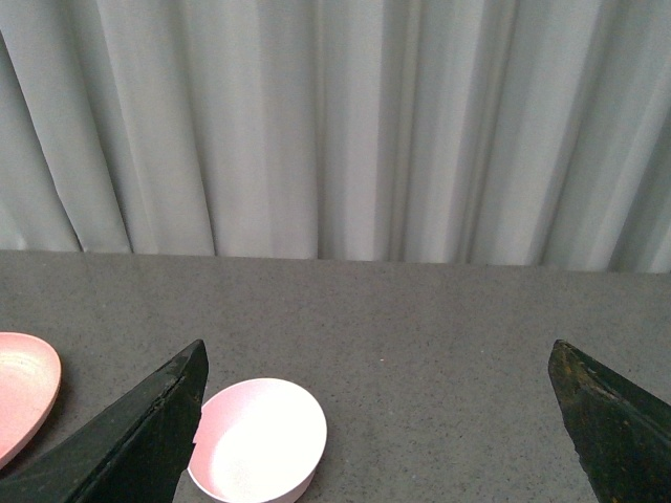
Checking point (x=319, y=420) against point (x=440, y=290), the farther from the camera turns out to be point (x=440, y=290).
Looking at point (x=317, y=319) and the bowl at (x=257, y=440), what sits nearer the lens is the bowl at (x=257, y=440).
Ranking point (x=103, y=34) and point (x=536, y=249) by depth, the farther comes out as point (x=536, y=249).
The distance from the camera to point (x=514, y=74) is 0.59 meters.
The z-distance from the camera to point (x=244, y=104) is 0.58 meters.
